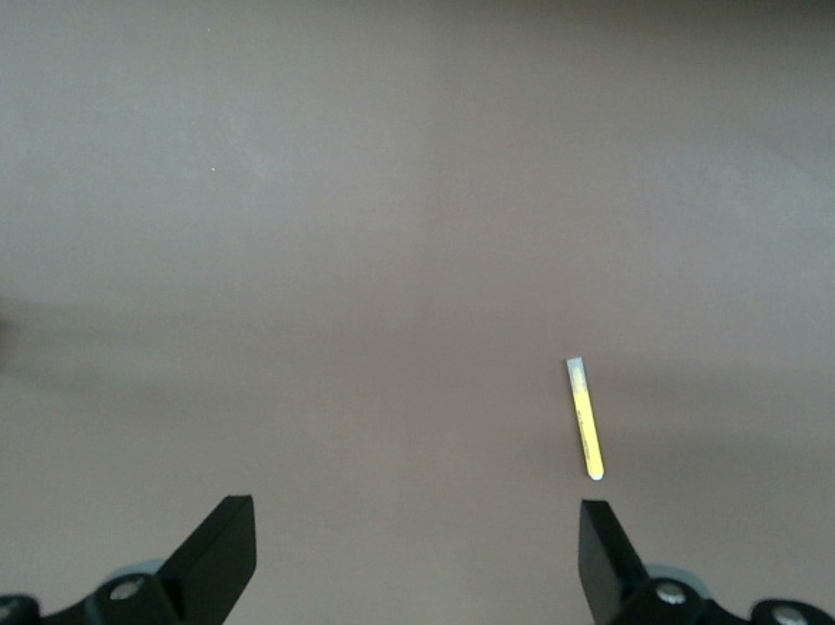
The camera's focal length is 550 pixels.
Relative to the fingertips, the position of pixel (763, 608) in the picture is lower.
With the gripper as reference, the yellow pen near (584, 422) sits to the right.
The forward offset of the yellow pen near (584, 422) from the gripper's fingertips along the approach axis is 0.404 m.
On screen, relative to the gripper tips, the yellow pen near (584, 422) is higher.
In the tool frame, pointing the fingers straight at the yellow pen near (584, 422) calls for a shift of 0.146 m right and 0.104 m down.
